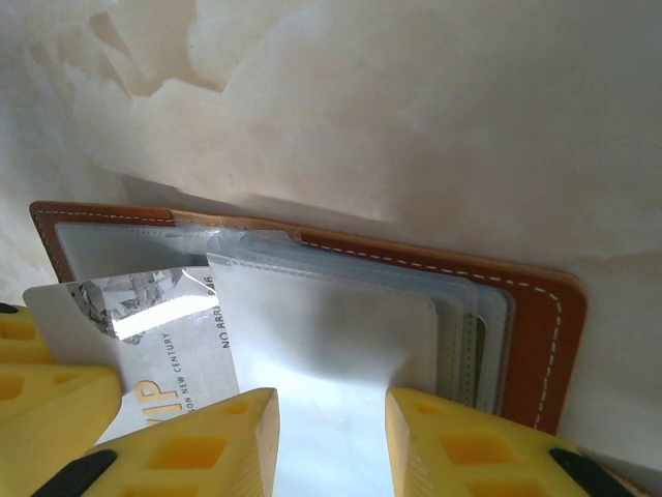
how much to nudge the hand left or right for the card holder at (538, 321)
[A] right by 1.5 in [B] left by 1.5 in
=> [A]
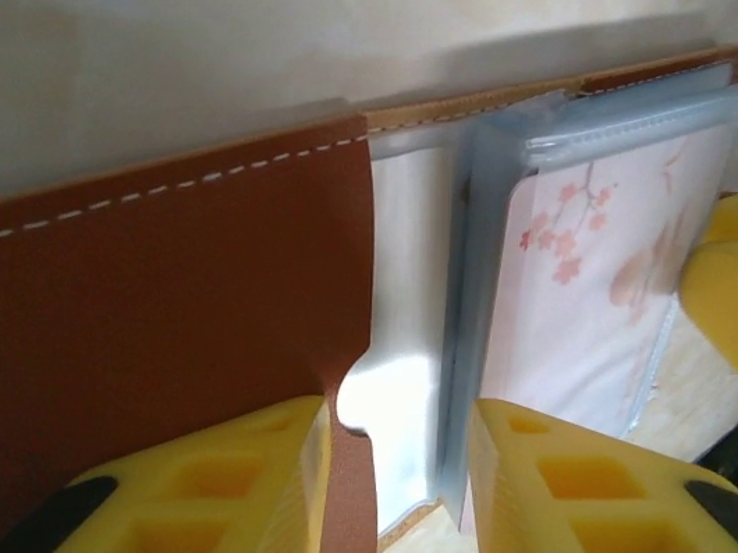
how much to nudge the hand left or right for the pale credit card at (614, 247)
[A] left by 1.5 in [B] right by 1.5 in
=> [B]
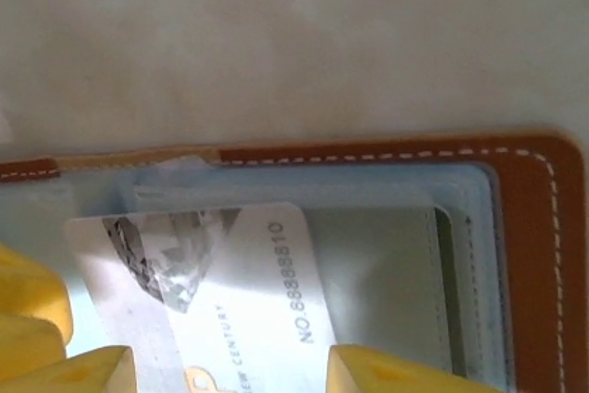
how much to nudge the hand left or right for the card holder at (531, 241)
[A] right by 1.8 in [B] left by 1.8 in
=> [A]
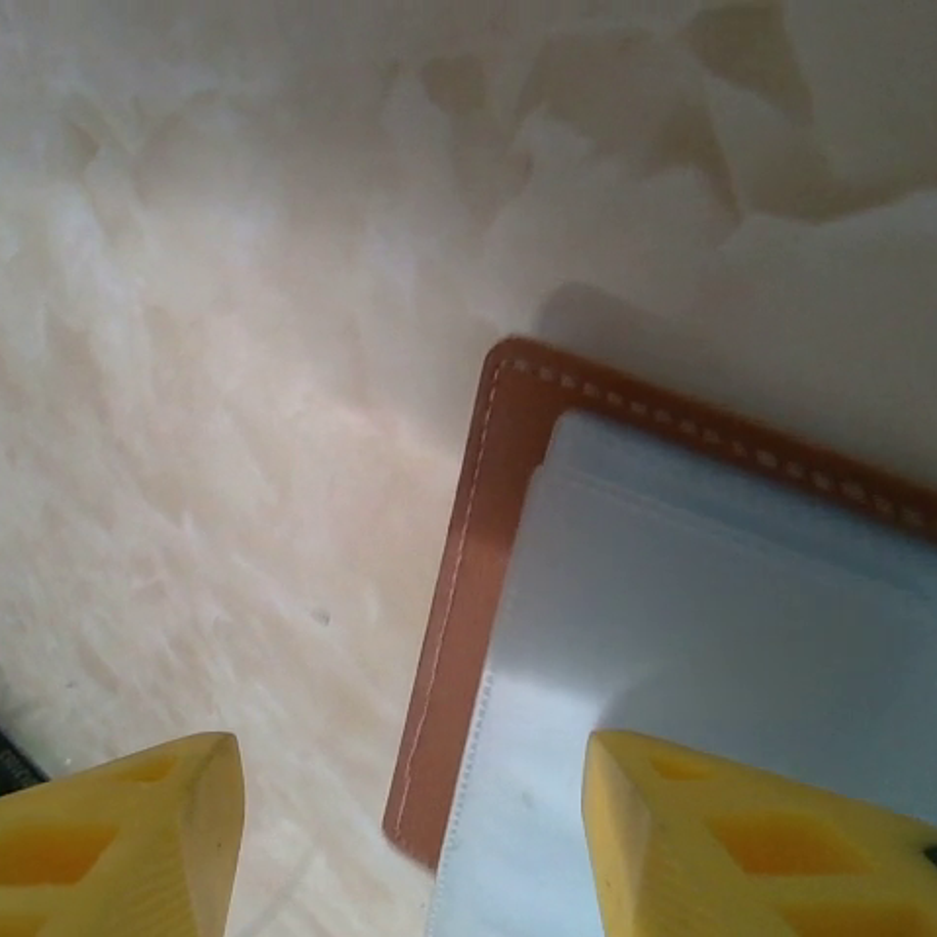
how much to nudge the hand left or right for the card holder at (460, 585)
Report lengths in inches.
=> right by 0.3 in
